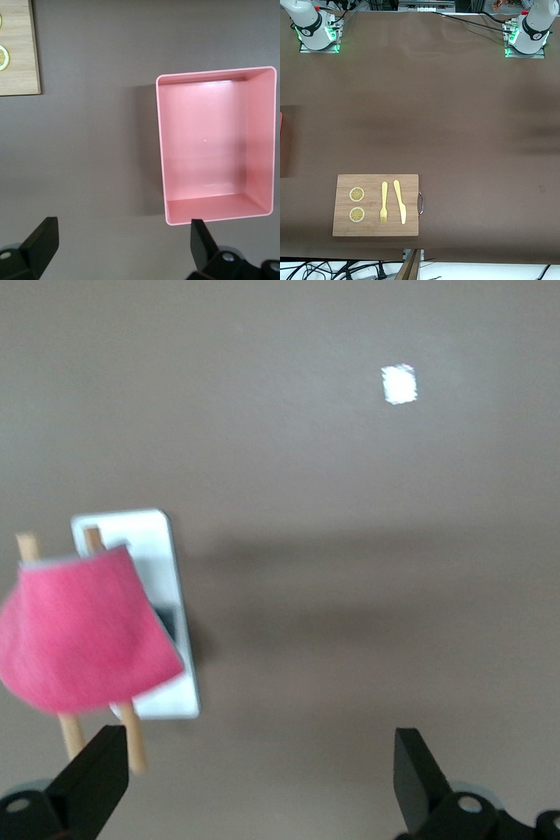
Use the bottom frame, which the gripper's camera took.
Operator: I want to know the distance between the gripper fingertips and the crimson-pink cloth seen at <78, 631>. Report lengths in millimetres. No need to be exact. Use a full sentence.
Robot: Right now, the crimson-pink cloth seen at <78, 631> is 265 millimeters from the gripper tips.
